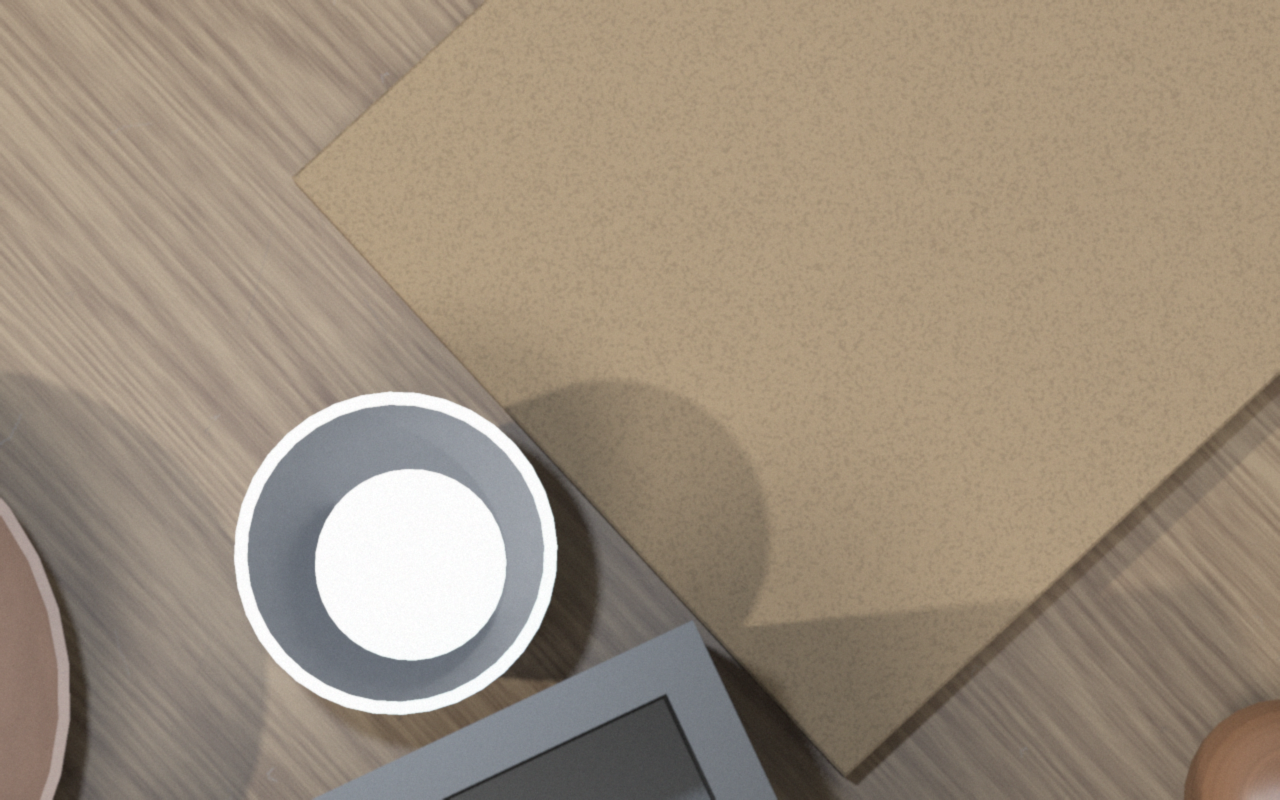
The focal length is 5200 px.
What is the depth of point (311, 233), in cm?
146.5
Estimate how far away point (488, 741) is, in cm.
128.6
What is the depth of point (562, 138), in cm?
144.4
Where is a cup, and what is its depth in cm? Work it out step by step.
Pixel: (395, 553)
Edges: (235, 553), (555, 553)
Size in the image = 555 - 235 = 320 px
True size ≈ 8.4 cm
Distance = focal length · true size / size in the image = 5200 · 8.4 / 320 = 136.5 cm
